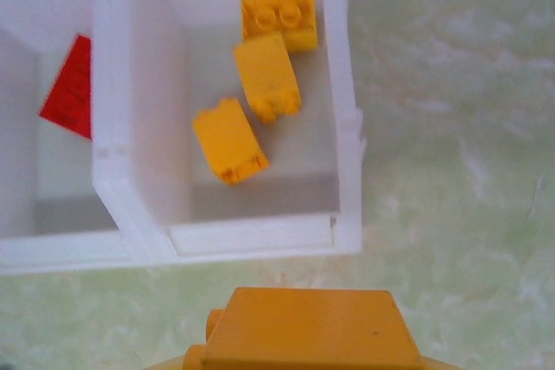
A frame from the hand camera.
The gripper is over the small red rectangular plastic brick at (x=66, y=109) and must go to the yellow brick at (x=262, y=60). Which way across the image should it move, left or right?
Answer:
right
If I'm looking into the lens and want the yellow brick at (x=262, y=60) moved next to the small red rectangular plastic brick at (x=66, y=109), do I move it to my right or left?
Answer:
right
